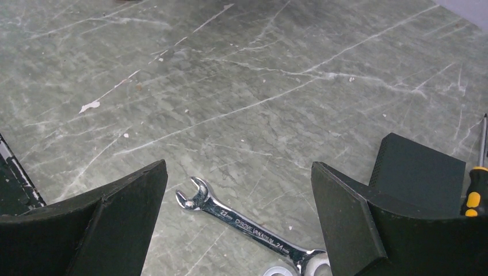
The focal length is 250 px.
Of two statements, 'the screwdriver at 473,200 is left of the centre' and 'the screwdriver at 473,200 is right of the centre', which is true, the second or the first? the second
Claim one: the wrench at 247,221 sits left of the screwdriver at 473,200. Claim two: the wrench at 247,221 sits right of the screwdriver at 473,200. Which claim is false, the second claim or the first claim? the second claim
